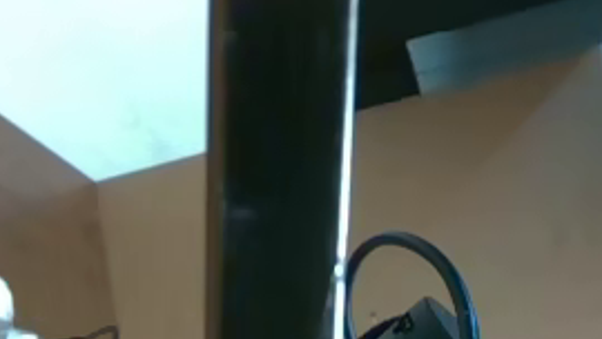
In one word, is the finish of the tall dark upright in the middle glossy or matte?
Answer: Glossy
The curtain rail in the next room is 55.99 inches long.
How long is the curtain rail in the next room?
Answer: The curtain rail in the next room is 55.99 inches long.
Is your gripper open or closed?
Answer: I can't tell, because no gripper fingers can be clearly made out in this view.
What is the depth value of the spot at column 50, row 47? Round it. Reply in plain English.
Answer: The camera is 28 in from the spot at column 50, row 47.
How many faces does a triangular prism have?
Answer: Five faces
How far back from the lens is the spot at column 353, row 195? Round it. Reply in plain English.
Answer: Looks like 40 in.
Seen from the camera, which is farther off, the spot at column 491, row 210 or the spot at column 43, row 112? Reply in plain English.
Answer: The more distant is the spot at column 491, row 210.
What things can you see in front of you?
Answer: I can see a tall dark glossy upright, a curved black cable or loop, a dark angular object beside it, tan-brown surfaces, a pale bluish-white area, a grey panel and something white at the lower left edge.
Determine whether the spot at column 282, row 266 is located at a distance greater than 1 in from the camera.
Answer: yes
